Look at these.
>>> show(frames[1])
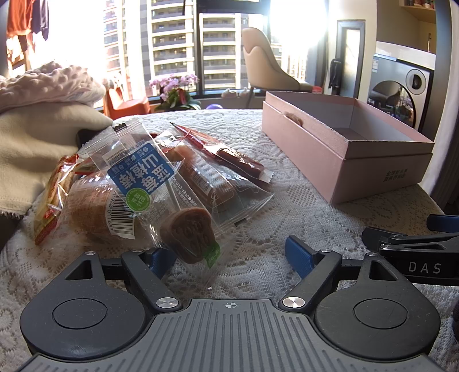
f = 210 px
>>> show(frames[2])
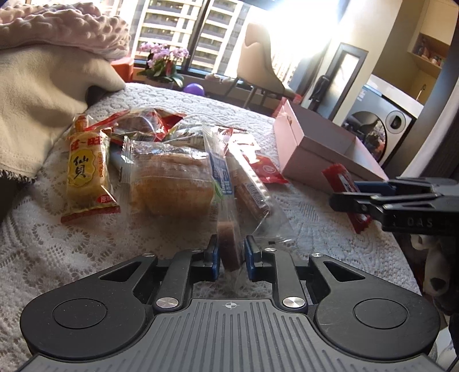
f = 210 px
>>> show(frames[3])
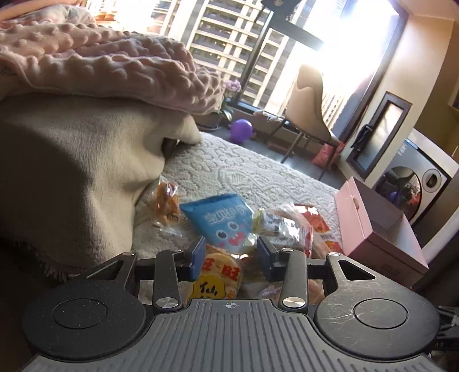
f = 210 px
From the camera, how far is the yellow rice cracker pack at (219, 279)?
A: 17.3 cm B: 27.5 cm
A
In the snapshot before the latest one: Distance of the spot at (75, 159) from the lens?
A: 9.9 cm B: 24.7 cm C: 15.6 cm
C
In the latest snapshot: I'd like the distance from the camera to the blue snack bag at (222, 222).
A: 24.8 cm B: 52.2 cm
A
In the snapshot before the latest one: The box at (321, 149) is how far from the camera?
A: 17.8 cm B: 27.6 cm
B
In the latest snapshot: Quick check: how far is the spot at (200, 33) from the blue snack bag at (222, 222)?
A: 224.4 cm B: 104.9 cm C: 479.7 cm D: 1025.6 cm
A
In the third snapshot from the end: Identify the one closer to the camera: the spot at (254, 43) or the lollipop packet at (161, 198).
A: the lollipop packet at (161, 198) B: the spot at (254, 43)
A
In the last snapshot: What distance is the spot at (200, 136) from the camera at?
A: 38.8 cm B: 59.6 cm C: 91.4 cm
A
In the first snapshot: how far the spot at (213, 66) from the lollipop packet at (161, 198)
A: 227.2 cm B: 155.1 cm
A
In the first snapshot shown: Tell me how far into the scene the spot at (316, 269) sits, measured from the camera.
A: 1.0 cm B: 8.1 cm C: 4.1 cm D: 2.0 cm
B
